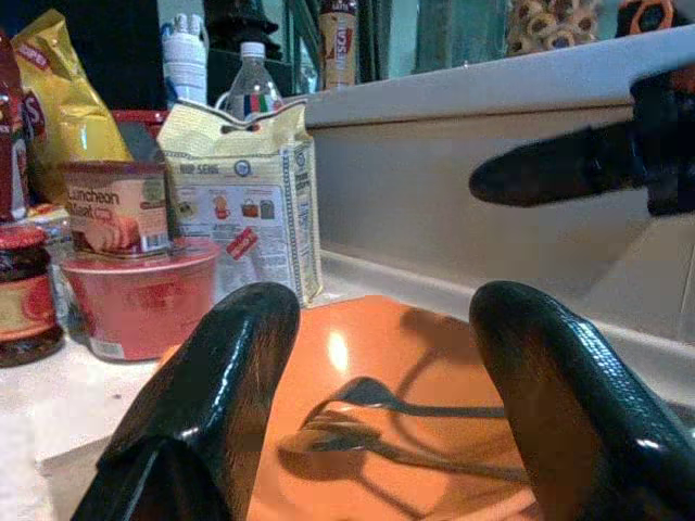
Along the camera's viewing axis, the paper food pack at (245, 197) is 32 centimetres out.
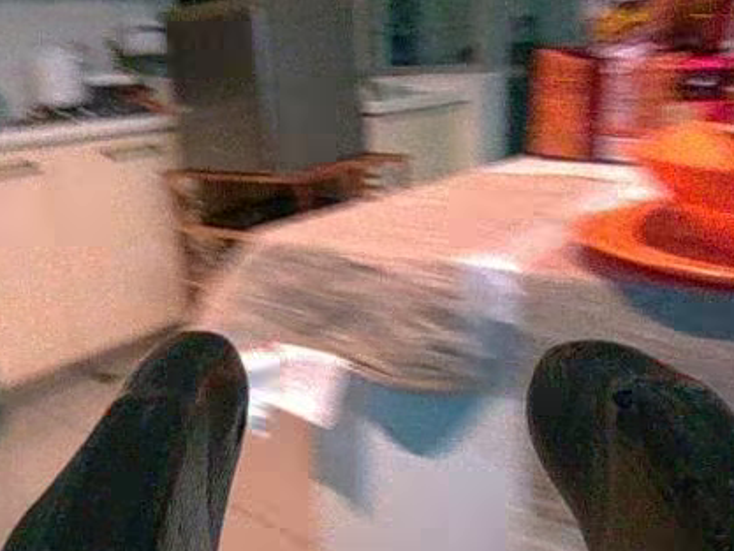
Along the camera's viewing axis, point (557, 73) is 80 centimetres out.
